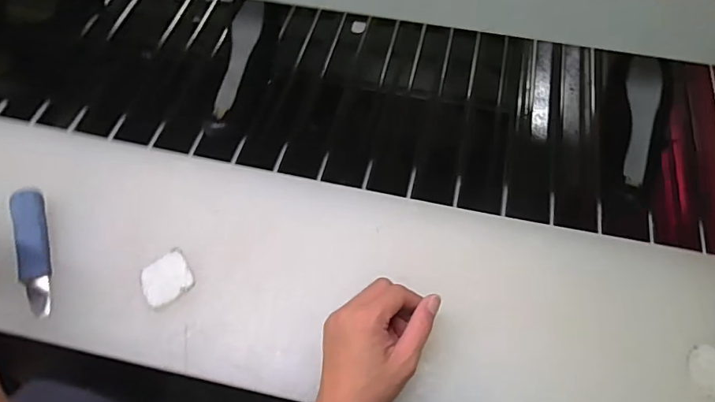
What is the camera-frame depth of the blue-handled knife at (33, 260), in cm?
51.5
